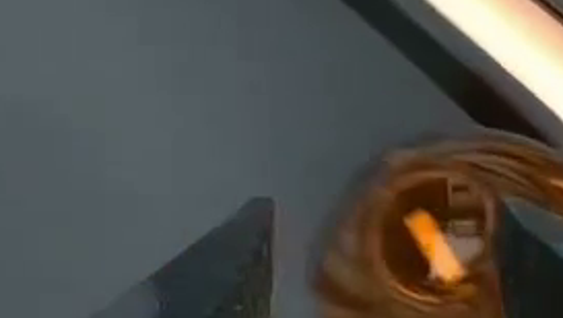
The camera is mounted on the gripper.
- what is distance of the spot at (161, 234) to the camera
Tell me briefly.
- Somewhere near 30.5 cm.
- Quick one: depth of the spot at (81, 48)? Tell me briefly.
- Around 31.2 cm.
- I want to know how far the spot at (252, 19) is from the camera. Tell me briefly.
- 29.8 cm, roughly.
- What is the distance between the camera and the spot at (209, 77)? Tell me briefly.
- 30.1 cm.
- Check which of the spot at (17, 288) and the spot at (518, 145) is farther from the camera. Answer in a sentence.
- The spot at (17, 288) is the more distant one.
- From where this photo was taken, how far away is the spot at (533, 46)? Answer in a sentence.
- It's roughly 27.3 cm from the lens.
